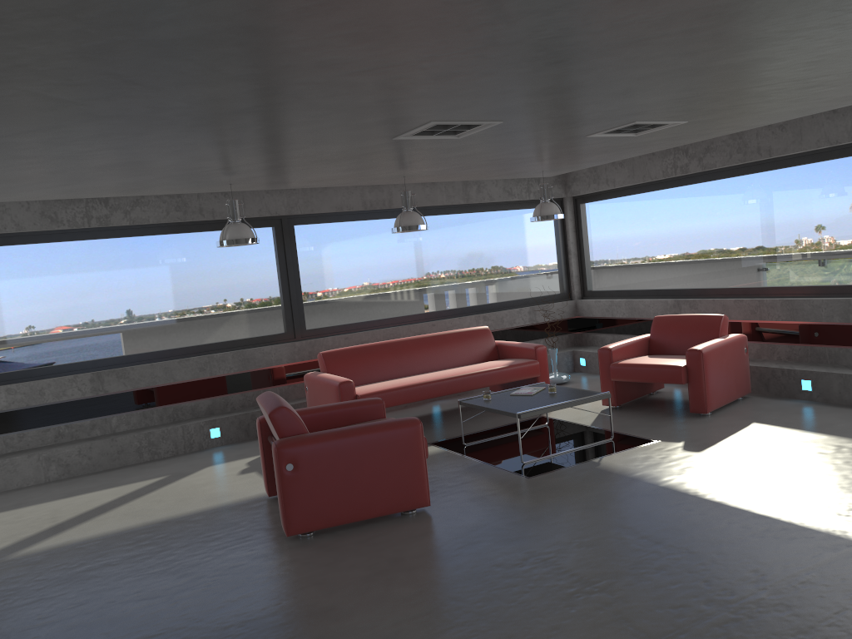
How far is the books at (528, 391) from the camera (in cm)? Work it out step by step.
Opposite edges: (510, 395), (546, 387)
True span ≈ 34.9 cm
Apparent span = √((546 − 510)² + (395 − 387)²) = 37 px
Focal length ≈ 740 px
Distance from the camera = focal length × true span ÷ apparent span = 740 × 34.9 ÷ 37 = 698.0 cm
